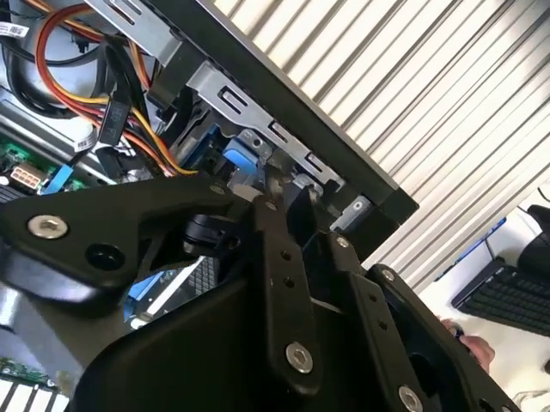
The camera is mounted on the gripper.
What's the range from the camera to the spot at pixel column 483, row 267? Use a full sentence.
The distance from the camera to the spot at pixel column 483, row 267 is 0.637 m.
i need the depth for the spot at pixel column 253, row 208
Use a full sentence.
Seen from the camera, the spot at pixel column 253, row 208 lies at a depth of 0.112 m.
Along the viewing direction, how far away is the spot at pixel column 488, row 340? Use a full sentence.
The scene depth at the spot at pixel column 488, row 340 is 0.744 m.
closer to camera: the spot at pixel column 22, row 262 or the spot at pixel column 479, row 53? Use a full sentence.
Of the two, the spot at pixel column 22, row 262 and the spot at pixel column 479, row 53, the one nearest the camera is the spot at pixel column 22, row 262.
what is distance between the spot at pixel column 481, row 166 and the spot at pixel column 22, row 262
Use a full sentence.
The distance of the spot at pixel column 481, row 166 from the spot at pixel column 22, row 262 is about 0.442 m.
In the actual world, the spot at pixel column 479, row 53 is how far from the spot at pixel column 483, row 267? Use a full sentence.
In the real scene, the spot at pixel column 479, row 53 and the spot at pixel column 483, row 267 are separated by 0.451 m, point to point.
